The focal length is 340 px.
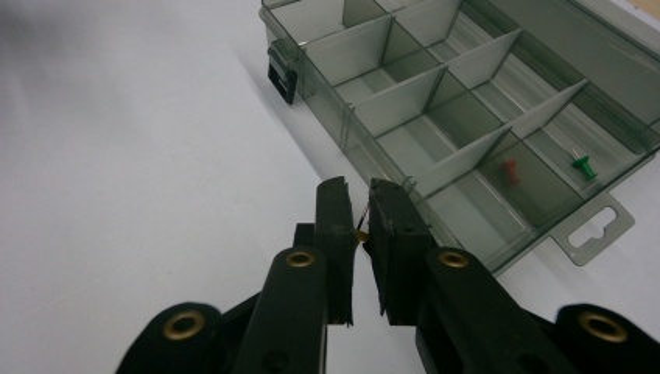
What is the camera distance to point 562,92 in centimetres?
17.7

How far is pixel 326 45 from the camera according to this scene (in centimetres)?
19.3

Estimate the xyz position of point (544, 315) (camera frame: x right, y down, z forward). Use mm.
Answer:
(106, 64, 165)

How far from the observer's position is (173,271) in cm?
16.5

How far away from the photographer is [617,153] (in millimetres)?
193

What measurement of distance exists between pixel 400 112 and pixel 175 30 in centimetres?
17.7

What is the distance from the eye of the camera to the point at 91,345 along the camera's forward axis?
0.15m

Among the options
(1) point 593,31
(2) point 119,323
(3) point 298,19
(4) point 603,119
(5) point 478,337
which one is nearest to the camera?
(5) point 478,337

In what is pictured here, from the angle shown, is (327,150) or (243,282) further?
(327,150)

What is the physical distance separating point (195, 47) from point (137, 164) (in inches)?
3.90

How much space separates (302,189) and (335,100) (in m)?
0.05

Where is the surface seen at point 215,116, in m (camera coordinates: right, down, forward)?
(-0.071, -0.044, 0.211)

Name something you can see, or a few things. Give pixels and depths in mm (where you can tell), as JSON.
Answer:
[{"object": "red pin", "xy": [511, 170], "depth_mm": 178}, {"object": "box wall", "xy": [343, 123], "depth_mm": 179}, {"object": "small yellow pin", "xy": [360, 231]}, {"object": "green pin", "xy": [581, 165], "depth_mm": 202}]

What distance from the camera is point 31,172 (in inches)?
7.35

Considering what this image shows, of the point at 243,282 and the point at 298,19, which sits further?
the point at 298,19

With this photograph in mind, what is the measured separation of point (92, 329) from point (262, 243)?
84mm

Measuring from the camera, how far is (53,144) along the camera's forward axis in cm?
19.6

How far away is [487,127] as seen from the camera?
0.18 meters
